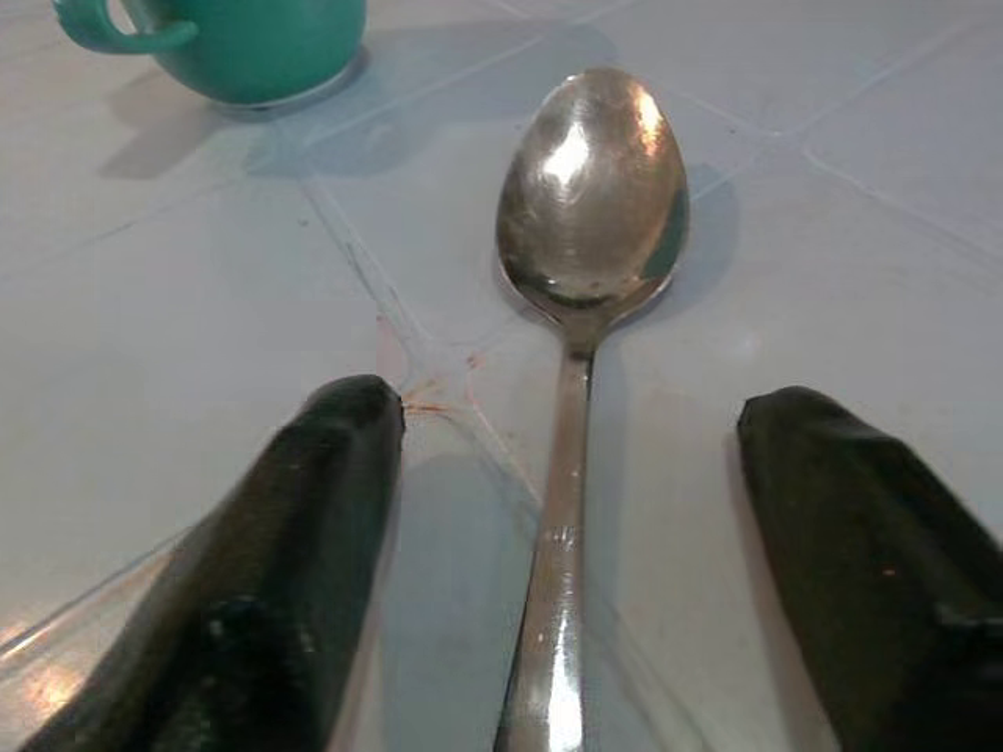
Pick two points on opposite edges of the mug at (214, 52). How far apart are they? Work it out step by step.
Physical size ≈ 7.5 cm
Edge pixels: (104, 52), (354, 52)
Size in pixels = 354 - 104 = 250 px
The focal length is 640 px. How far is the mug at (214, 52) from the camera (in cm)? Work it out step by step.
Depth = focal length × physical size / size in pixels = 640 × 7.5 / 250 = 19.2 cm
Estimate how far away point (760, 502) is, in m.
0.096
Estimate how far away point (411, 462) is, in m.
0.111
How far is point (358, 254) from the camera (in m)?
0.154
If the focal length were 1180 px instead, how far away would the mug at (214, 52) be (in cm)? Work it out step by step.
Depth = focal length × physical size / size in pixels = 1180 × 7.5 / 250 = 35.4 cm
